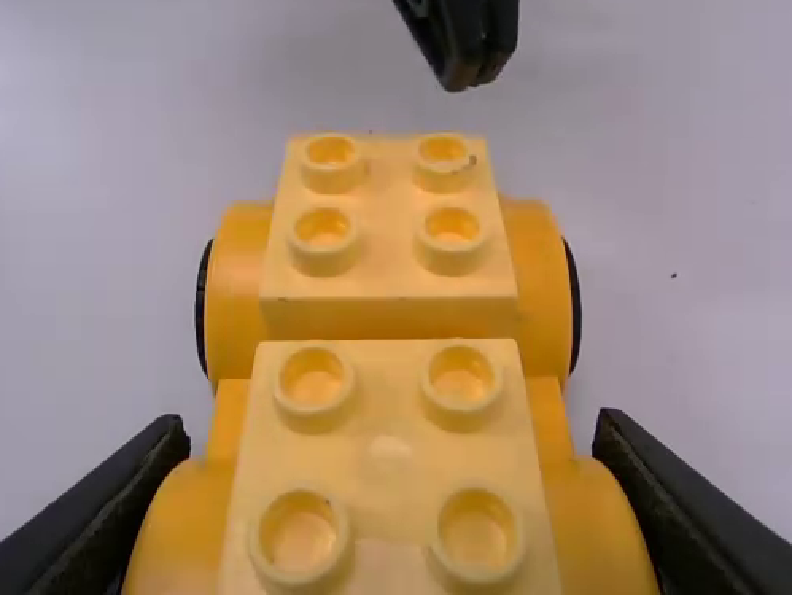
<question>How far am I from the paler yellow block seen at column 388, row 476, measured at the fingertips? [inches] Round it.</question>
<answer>1</answer>
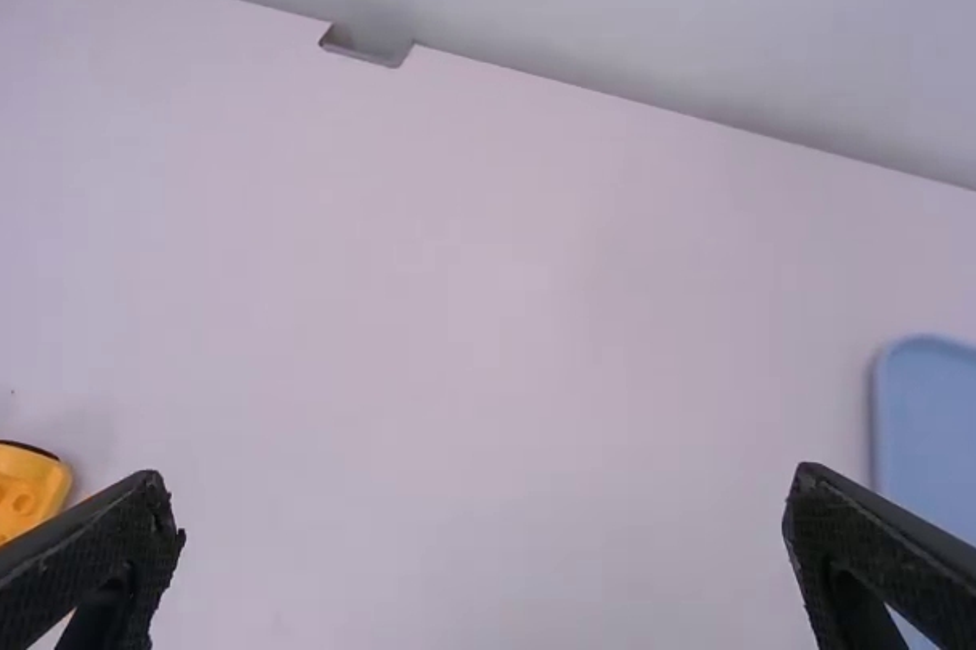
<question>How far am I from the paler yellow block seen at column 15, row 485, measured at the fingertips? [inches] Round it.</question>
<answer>10</answer>
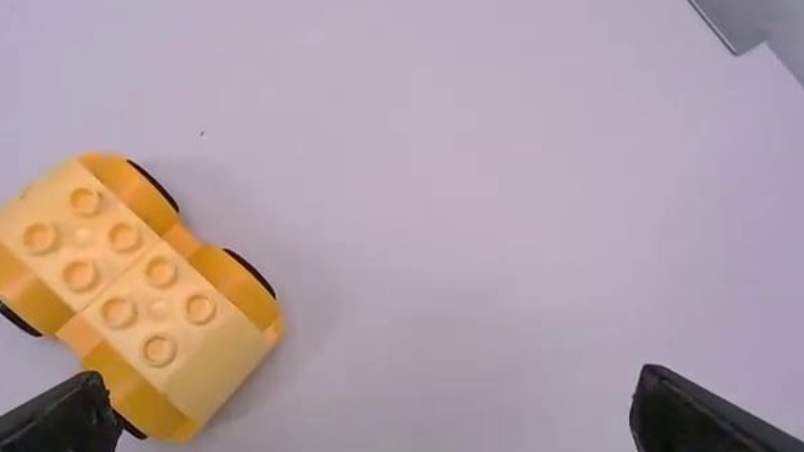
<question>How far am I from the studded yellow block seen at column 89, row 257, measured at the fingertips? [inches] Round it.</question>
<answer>4</answer>
